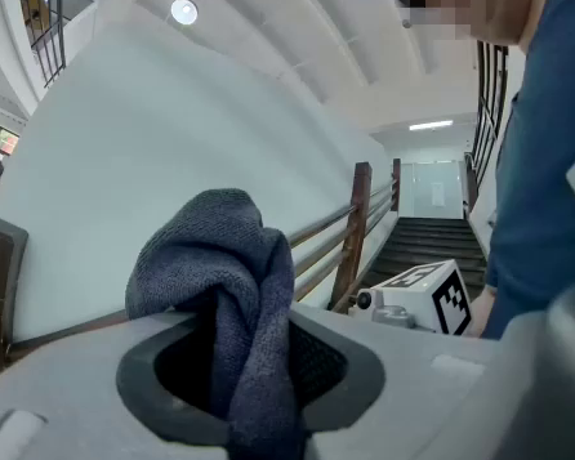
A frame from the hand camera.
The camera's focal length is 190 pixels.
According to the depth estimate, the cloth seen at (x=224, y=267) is 86 millimetres from the camera.
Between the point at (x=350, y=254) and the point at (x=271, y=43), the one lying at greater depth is the point at (x=271, y=43).
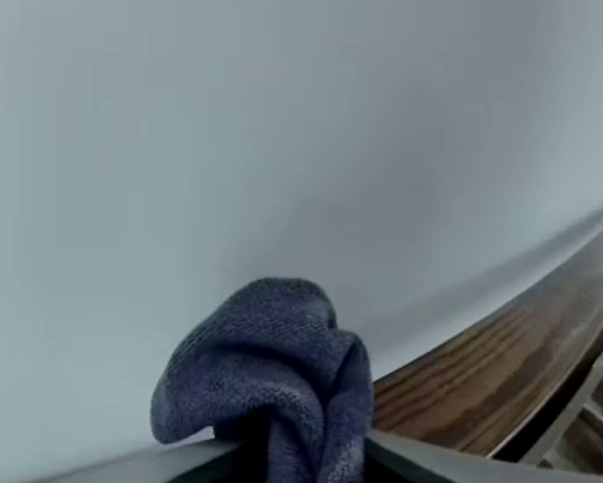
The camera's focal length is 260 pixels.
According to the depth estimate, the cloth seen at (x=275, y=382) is 80 millimetres from the camera.
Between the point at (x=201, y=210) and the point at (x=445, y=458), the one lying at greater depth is the point at (x=201, y=210).
